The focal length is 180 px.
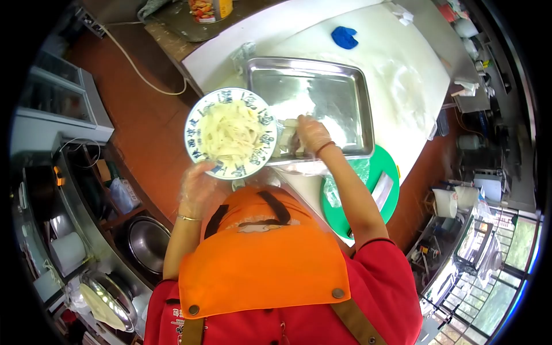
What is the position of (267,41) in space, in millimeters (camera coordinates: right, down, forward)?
(-38, -504, 531)

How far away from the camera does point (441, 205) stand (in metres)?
1.49

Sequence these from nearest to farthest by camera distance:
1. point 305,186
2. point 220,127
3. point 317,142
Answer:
point 220,127, point 317,142, point 305,186

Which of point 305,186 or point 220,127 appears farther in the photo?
point 305,186

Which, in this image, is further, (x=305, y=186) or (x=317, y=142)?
(x=305, y=186)

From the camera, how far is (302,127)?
479 millimetres

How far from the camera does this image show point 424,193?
1.61m

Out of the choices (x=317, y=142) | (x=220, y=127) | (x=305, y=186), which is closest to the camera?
(x=220, y=127)

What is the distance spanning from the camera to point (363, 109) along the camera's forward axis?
562mm

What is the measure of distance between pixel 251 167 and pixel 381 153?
1.840ft

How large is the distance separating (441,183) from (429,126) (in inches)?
63.23

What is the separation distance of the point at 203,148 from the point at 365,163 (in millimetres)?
518

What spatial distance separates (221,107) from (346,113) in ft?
1.45

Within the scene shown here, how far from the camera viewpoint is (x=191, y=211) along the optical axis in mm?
354

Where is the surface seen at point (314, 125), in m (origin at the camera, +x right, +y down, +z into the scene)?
(0.097, -0.127, 0.445)

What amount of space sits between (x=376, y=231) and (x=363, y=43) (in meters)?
0.93

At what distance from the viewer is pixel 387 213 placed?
2.257ft

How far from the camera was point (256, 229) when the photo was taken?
26.7 cm

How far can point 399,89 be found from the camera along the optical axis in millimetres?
707

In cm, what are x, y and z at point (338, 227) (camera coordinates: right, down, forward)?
(23.3, 20.5, 63.5)

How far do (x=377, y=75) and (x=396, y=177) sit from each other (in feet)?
1.69

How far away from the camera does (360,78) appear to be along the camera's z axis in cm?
54.7
